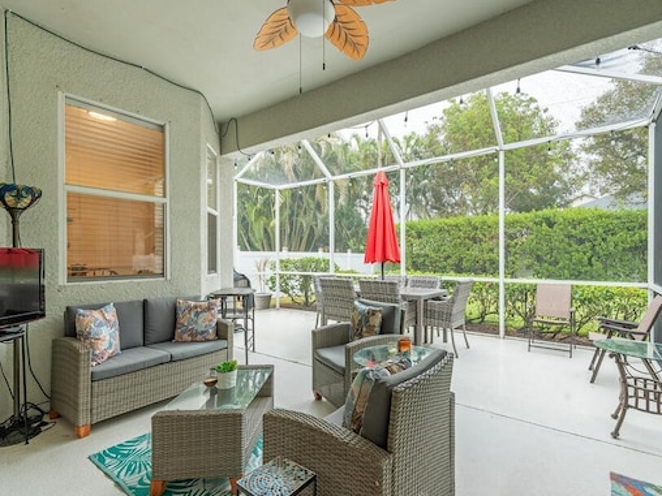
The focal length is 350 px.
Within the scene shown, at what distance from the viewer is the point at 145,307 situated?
383cm

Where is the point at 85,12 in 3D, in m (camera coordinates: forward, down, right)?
(3.16, -1.92, -1.98)

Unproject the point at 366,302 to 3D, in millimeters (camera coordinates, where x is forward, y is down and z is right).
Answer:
(3773, 598, 407)

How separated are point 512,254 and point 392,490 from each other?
204 inches

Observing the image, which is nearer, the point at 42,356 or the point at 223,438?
the point at 223,438

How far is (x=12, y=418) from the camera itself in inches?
123

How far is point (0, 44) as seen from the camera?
319cm

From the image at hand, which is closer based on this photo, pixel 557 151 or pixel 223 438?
pixel 223 438

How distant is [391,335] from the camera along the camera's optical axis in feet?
10.6

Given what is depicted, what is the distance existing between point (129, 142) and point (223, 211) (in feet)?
5.88

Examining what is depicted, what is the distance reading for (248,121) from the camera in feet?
17.2

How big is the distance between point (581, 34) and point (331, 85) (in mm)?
2511

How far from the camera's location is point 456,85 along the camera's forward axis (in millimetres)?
3154

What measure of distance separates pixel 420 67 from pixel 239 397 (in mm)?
3285

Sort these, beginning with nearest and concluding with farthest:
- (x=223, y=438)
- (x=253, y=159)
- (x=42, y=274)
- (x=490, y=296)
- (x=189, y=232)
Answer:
(x=223, y=438), (x=42, y=274), (x=189, y=232), (x=490, y=296), (x=253, y=159)

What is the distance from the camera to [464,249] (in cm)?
612

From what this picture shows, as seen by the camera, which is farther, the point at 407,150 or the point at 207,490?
the point at 407,150

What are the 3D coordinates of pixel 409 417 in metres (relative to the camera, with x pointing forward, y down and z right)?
(1.37, 0.68, 0.32)

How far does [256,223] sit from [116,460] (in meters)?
7.13

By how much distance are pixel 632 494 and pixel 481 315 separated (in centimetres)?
425

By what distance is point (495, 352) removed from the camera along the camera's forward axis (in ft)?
15.5

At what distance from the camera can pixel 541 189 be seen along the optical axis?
5473 mm

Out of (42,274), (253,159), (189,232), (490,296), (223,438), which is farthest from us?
(253,159)
